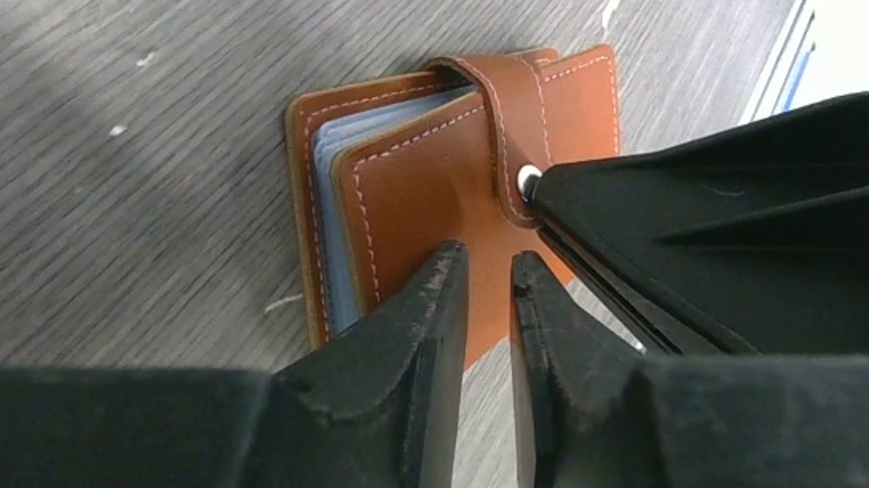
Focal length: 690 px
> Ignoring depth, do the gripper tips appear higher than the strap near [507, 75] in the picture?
No.
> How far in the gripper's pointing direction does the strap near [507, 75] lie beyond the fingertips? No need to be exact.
Close to 4 centimetres.
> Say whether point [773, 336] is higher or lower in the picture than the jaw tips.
In the picture, point [773, 336] appears lower than the jaw tips.
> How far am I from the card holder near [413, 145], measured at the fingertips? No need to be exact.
Looks like 3 centimetres.
